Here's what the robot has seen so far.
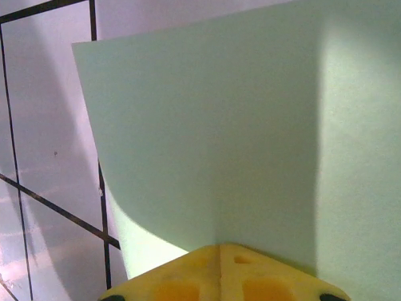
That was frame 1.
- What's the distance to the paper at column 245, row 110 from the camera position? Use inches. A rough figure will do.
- 3 inches
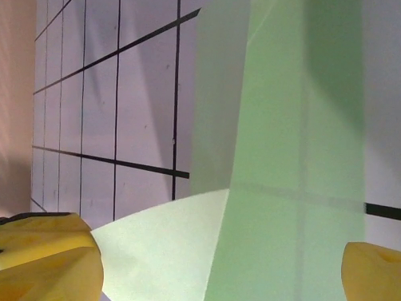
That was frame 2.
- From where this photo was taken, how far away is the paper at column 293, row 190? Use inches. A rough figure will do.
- 5 inches
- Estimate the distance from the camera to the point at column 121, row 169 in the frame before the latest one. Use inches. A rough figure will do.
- 5 inches
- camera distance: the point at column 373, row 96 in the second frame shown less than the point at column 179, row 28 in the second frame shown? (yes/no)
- yes
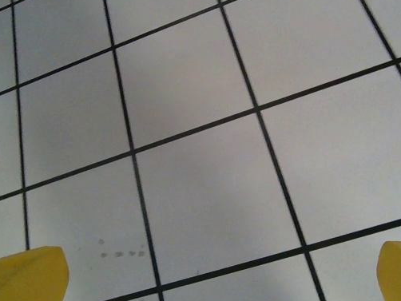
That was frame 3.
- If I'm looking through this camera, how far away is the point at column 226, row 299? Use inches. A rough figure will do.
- 8 inches
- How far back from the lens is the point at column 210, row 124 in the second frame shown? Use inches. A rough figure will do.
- 7 inches
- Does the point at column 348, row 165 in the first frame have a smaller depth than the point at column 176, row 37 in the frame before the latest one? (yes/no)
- yes
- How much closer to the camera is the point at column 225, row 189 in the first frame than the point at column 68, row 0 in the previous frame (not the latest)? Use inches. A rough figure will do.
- 13 inches
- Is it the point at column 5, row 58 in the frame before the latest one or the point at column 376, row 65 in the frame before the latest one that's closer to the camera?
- the point at column 376, row 65 in the frame before the latest one
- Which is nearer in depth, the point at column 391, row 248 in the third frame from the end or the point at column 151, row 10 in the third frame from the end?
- the point at column 391, row 248 in the third frame from the end
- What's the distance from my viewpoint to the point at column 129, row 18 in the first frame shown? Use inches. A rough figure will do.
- 4 inches
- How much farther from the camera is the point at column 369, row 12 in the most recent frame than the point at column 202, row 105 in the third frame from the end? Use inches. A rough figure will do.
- 5 inches
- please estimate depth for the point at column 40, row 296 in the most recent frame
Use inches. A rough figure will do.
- 3 inches
